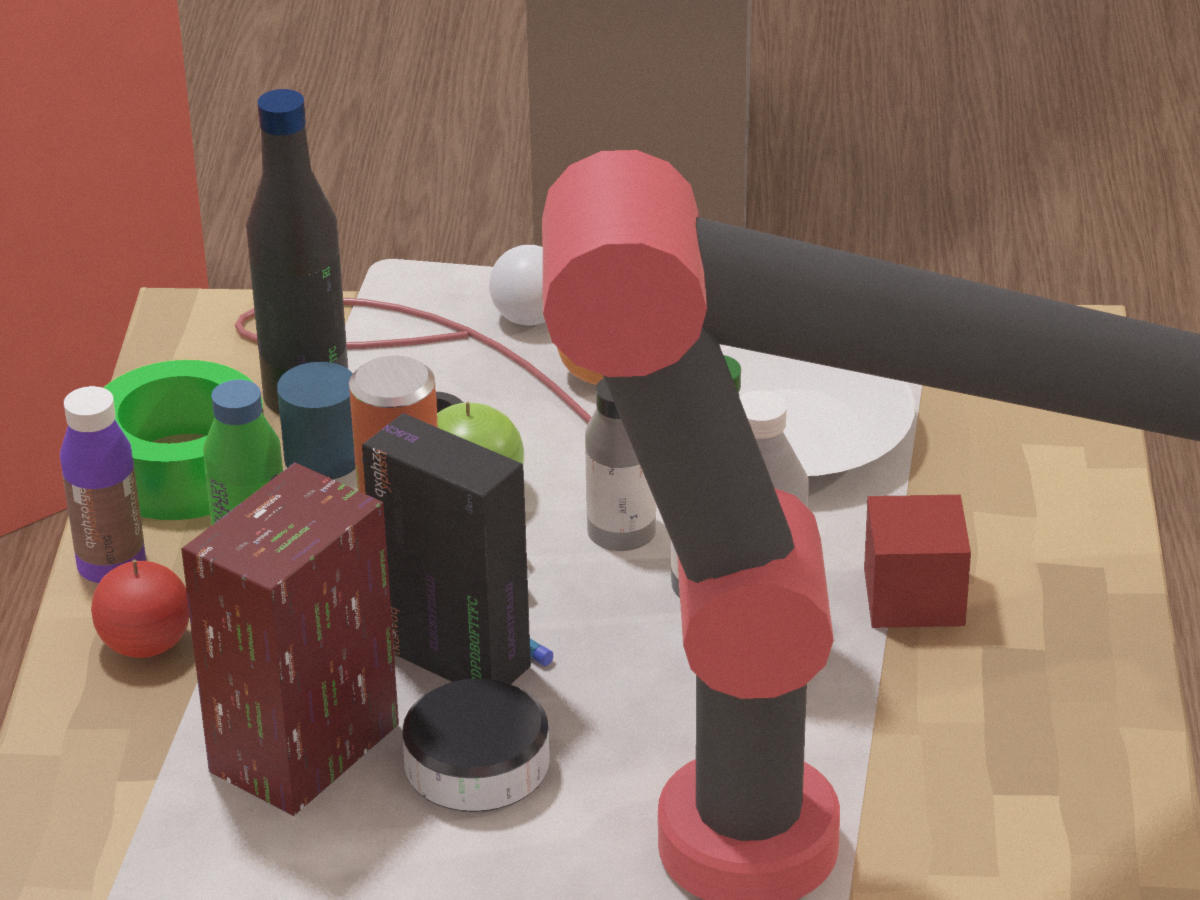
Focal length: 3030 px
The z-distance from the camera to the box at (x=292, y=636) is one hundred sixty-eight centimetres.
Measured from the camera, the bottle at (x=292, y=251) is one hundred ninety-eight centimetres away.
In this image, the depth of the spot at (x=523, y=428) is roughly two hundred five centimetres.
